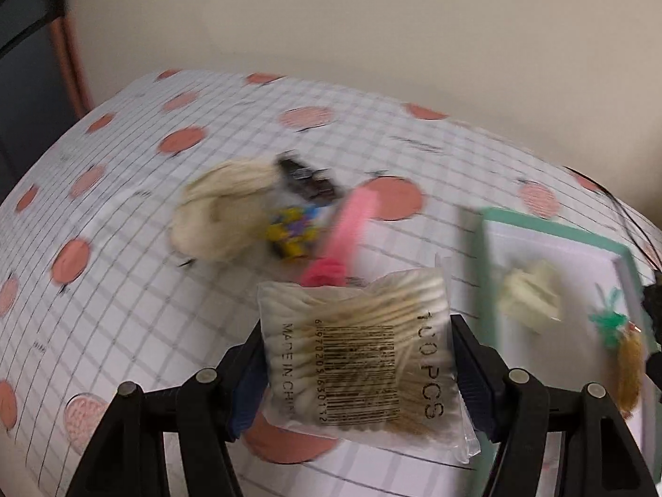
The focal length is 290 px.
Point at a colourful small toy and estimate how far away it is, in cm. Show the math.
Pixel: (294, 234)
Opposite edges: (292, 206), (292, 259)
Size in pixels = 259 - 206 = 53 px
True size ≈ 4.1 cm
Distance from the camera = focal length × true size / size in pixels = 290 × 4.1 / 53 = 22.4 cm
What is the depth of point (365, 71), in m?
0.423
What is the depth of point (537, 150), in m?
0.414
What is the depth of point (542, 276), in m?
0.210
